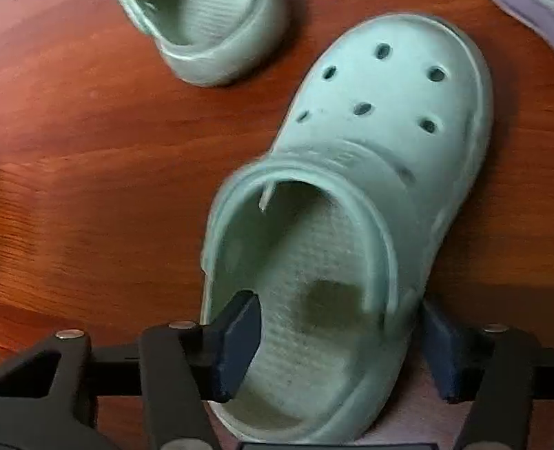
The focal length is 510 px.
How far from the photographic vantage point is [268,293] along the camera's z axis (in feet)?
0.535

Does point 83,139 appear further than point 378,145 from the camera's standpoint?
Yes

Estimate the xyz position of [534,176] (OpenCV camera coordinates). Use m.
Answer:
(0.099, -0.018, 0.180)

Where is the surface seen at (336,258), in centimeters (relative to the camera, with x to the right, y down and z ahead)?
(1.8, 1.0, 15.2)

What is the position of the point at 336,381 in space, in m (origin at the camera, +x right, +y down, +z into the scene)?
(0.018, 0.050, 0.158)

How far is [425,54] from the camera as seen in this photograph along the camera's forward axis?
16.7cm

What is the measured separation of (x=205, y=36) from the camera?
25.3 centimetres

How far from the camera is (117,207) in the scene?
28.4cm

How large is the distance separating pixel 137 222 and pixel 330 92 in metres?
0.141

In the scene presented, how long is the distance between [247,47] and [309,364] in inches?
6.08

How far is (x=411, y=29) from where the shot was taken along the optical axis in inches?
6.77

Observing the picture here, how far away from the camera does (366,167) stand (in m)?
0.137

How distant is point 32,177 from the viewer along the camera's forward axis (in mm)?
340

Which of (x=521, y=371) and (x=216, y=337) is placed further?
(x=216, y=337)

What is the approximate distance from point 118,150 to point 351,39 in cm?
17.1

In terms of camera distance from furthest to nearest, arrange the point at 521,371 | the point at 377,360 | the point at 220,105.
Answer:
the point at 220,105 > the point at 377,360 > the point at 521,371

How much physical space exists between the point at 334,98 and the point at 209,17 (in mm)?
123

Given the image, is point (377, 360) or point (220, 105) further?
point (220, 105)

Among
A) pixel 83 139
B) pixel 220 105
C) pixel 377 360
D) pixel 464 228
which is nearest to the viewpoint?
pixel 377 360

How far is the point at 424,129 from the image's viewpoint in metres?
0.163

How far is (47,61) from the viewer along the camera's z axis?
0.385m

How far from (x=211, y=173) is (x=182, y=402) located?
19.3cm

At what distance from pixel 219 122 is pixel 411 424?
0.175 meters
